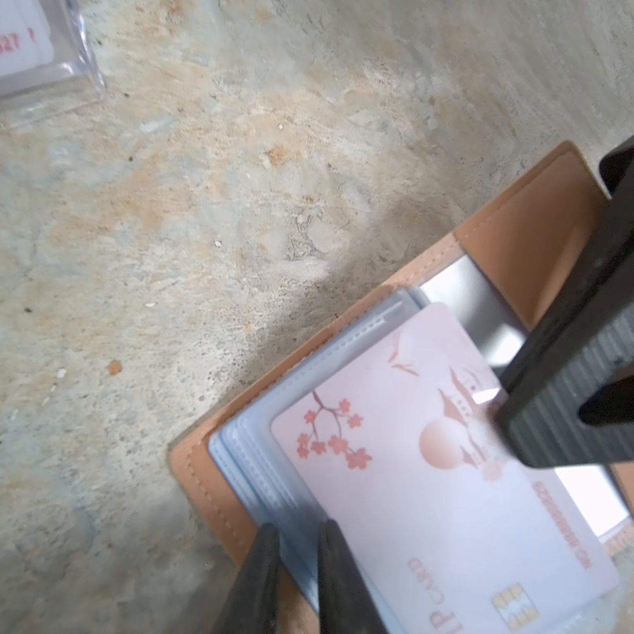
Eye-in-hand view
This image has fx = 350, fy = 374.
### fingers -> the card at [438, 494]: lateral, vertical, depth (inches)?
1.4 right, 0.6 up, 0.0 back

